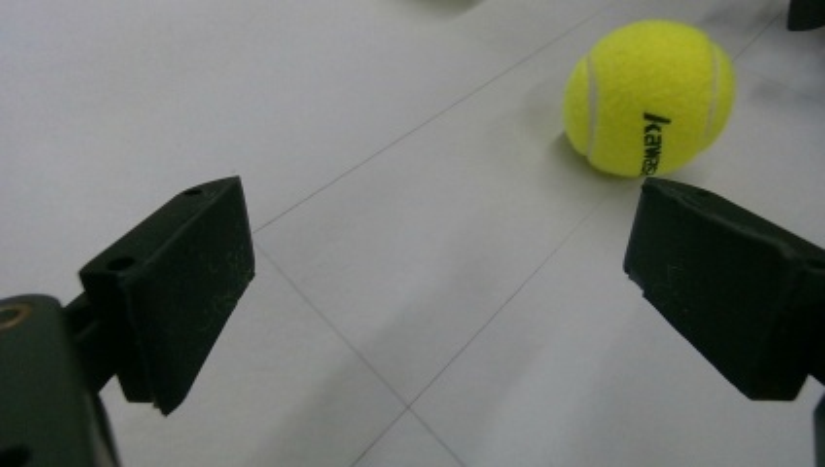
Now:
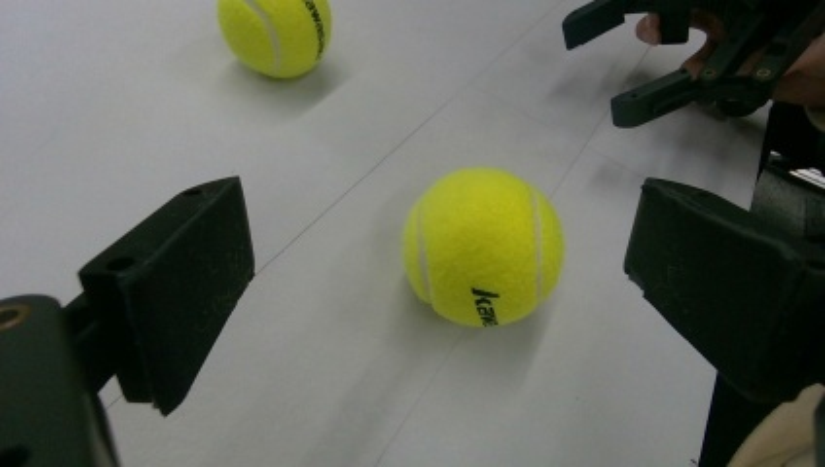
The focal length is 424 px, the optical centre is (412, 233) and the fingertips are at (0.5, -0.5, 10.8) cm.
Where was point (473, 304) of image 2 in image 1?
[642, 132]
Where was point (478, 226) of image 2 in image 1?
[656, 52]
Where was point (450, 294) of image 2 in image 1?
[619, 122]
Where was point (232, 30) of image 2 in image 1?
out of view
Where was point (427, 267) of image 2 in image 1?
[597, 99]
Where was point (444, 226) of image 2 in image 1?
[620, 57]
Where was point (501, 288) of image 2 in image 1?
[674, 113]
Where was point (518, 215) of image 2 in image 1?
[698, 46]
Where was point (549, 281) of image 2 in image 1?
[719, 119]
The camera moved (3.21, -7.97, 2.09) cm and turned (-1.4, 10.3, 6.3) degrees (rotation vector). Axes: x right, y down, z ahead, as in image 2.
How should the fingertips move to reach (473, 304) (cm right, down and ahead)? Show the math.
Same point in image 1: (642, 132)
Lens distortion: small
With the camera's turn undone = (642, 132) rotated by (1.4, -10.3, -6.3) degrees = (541, 110)
Shift in y = 110 - 304 = -194 px
Pixels from centre = 110 - 233 = -123 px
Depth = (focal length * move down - pixels from centre * move ahead) / shift = (424 * (-7.97) - (-123) * 2.09) / (-194) = (-3379.28 - (-257.07)) / (-194) = -3122.21 / (-194) = 16.1 cm
Right of the camera = (x - centre x) * depth / focal length = (473 - 412) * 16.1 / 424 = 2.3 cm
Down from the camera = (y - centre y) * depth / focal length = (304 - 233) * 16.1 / 424 = 2.7 cm
From the fingertips = (right, down, depth) - fingertips = (2.3, 2.7, 16.1) - (0.5, -0.5, 10.8) = (1.8, 3.2, 5.3) cm
Would the fingertips close on that exact spot? no
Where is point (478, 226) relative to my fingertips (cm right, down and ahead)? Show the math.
Same point in image 1: (656, 52)
Lens distortion: small
With the camera's turn undone = (656, 52) rotated by (1.4, -10.3, -6.3) degrees = (546, 34)
Shift in y = 34 - 226 = -192 px
Pixels from centre = 34 - 233 = -199 px
Depth = (focal length * move down - pixels from centre * move ahead) / shift = (424 * (-7.97) - (-199) * 2.09) / (-192) = (-3379.28 - (-415.91)) / (-192) = -2963.37 / (-192) = 15.4 cm
Right of the camera = (x - centre x) * depth / focal length = (478 - 412) * 15.4 / 424 = 2.4 cm
Down from the camera = (y - centre y) * depth / focal length = (226 - 233) * 15.4 / 424 = -0.3 cm
From the fingertips = (right, down, depth) - fingertips = (2.4, -0.3, 15.4) - (0.5, -0.5, 10.8) = (1.9, 0.2, 4.6) cm
Would the fingertips close on that exact spot? no
